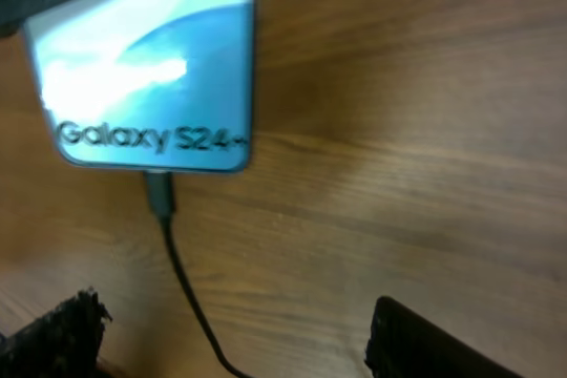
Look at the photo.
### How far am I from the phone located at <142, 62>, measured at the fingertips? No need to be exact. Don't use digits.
Three inches

